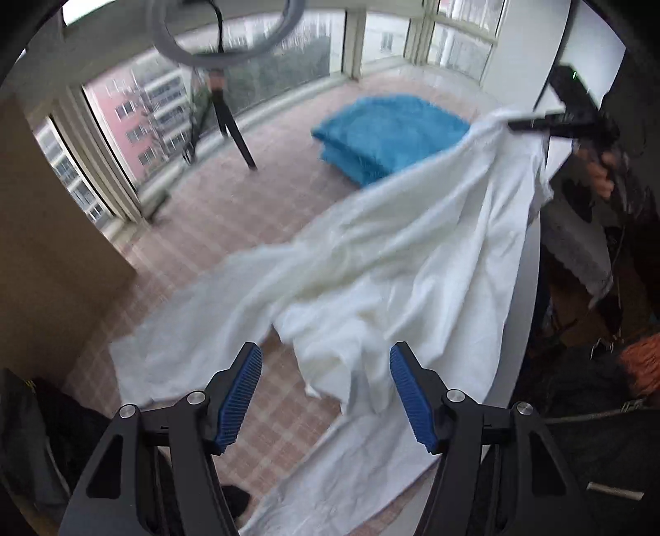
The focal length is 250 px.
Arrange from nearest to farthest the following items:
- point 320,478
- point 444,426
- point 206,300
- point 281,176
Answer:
point 444,426 < point 320,478 < point 206,300 < point 281,176

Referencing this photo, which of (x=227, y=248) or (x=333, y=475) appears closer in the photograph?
(x=333, y=475)

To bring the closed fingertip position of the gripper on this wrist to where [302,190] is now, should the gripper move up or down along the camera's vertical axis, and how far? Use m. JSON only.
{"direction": "up", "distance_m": 0.195}

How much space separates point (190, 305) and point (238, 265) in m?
0.096

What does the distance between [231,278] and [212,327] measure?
0.256 feet

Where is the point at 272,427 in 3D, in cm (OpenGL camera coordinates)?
(-6.7, -18.4, -27.0)

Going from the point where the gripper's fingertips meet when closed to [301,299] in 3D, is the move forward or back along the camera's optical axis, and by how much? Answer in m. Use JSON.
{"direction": "forward", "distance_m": 0.197}

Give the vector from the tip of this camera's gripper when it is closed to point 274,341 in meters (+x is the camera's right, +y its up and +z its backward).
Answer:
(-0.067, -0.047, -0.190)

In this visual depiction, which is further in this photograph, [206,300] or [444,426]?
[206,300]

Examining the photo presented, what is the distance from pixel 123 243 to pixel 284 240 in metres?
0.337

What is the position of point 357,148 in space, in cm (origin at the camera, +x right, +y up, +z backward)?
(4.9, 21.1, -37.5)

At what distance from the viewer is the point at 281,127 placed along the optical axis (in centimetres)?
54.7

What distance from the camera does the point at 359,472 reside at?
0.245 metres

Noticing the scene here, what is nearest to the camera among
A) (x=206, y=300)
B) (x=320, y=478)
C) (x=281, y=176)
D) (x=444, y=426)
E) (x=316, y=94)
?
(x=444, y=426)

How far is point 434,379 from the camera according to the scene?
82mm

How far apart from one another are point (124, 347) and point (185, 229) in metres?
0.235

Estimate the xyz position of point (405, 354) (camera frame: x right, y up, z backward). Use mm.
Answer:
(33, -32, -99)

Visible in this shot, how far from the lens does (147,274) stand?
1.183ft

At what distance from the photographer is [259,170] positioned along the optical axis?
1.546ft

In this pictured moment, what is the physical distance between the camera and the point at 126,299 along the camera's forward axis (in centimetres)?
33.8

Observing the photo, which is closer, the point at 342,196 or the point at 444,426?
the point at 444,426

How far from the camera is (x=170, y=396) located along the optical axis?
0.912 feet

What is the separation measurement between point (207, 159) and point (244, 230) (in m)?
0.247

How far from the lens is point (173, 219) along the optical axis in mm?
413

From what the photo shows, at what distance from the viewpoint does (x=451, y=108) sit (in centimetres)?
67.9

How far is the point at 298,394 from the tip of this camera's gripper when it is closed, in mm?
196

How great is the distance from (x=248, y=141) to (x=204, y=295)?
385 millimetres
